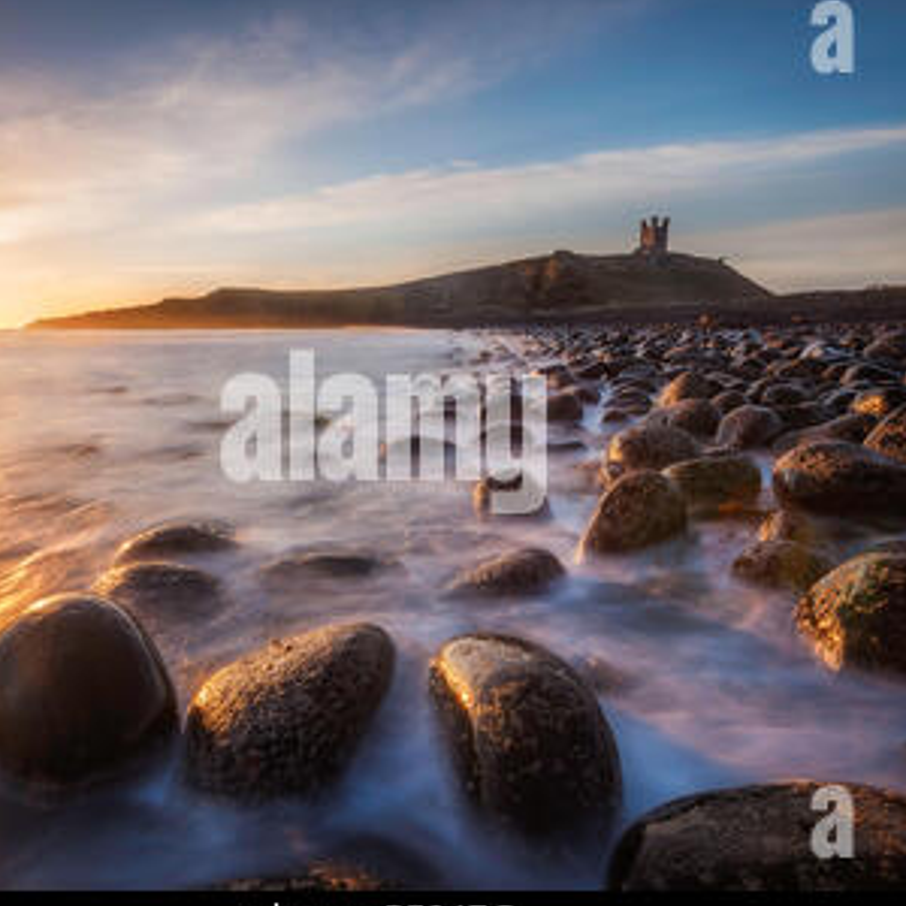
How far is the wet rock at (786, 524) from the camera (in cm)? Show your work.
Opposite edges: (756, 530), (817, 533)
Physical span ≈ 23.4 cm
Span in pixels = √((817 - 756)² + (533 - 530)²) = 61 px
Focal length ≈ 620 px
Depth = focal length × physical span / span in pixels = 620 × 23.4 / 61 = 237.8 cm
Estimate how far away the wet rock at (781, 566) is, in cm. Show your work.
Opposite edges: (734, 559), (828, 571)
Physical span ≈ 32.2 cm
Span in pixels = √((828 - 734)² + (571 - 559)²) = 95 px
Depth = focal length × physical span / span in pixels = 620 × 32.2 / 95 = 210.1 cm
